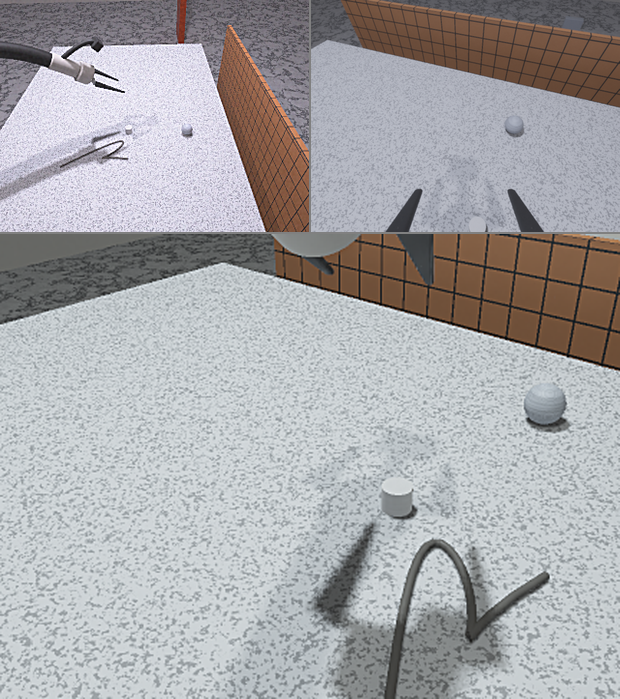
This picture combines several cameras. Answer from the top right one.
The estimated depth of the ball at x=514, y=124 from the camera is 0.377 m.
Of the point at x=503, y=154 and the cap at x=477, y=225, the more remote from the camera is the point at x=503, y=154.
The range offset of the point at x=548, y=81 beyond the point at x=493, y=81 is 0.102 m.
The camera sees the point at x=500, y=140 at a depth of 0.393 m.
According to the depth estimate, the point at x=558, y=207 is 0.308 m from the camera.
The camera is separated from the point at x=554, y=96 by 0.480 m.
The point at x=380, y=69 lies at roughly 0.558 m from the camera.
